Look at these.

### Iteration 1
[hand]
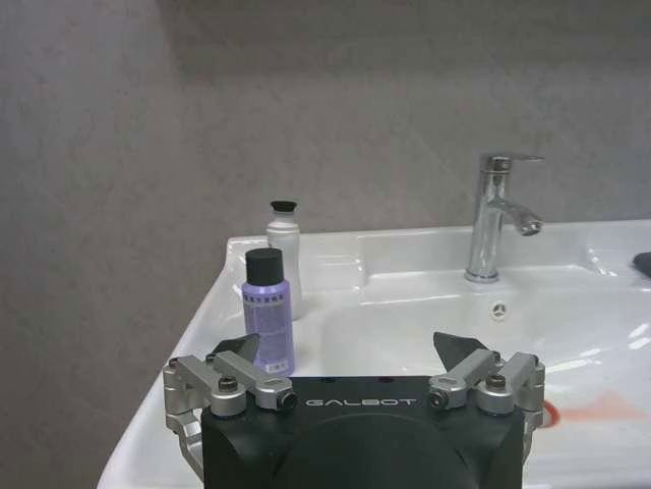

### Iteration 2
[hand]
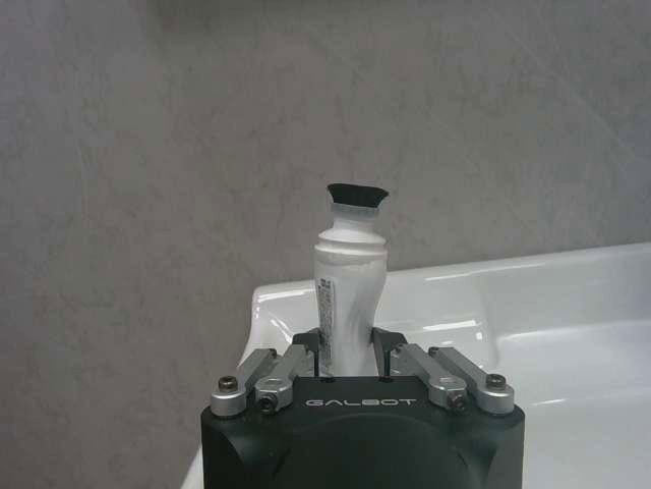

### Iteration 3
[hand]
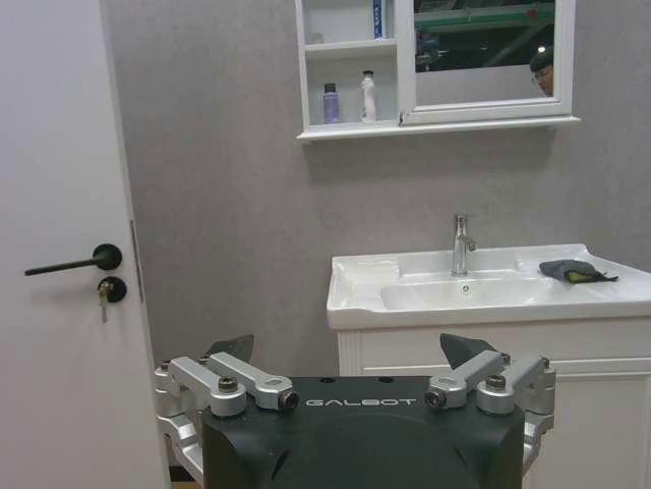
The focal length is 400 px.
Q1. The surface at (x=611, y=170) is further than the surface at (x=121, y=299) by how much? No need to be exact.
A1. Roughly 0.45 m

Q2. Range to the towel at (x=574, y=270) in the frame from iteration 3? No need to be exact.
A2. Roughly 1.07 m

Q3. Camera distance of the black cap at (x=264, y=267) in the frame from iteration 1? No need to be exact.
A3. Roughly 0.35 m

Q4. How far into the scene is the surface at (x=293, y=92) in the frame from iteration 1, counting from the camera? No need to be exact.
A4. Roughly 0.58 m

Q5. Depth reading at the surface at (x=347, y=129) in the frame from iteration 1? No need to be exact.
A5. Roughly 0.60 m

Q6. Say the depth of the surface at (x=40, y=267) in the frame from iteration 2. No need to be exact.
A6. Roughly 0.40 m

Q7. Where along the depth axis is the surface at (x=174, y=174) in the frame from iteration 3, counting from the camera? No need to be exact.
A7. Roughly 1.28 m

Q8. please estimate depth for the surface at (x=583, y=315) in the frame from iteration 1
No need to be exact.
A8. Roughly 0.57 m

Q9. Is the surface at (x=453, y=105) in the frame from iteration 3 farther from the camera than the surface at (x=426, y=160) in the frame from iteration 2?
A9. Yep

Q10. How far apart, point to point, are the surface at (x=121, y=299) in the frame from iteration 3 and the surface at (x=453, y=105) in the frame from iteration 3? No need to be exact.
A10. Roughly 0.95 m

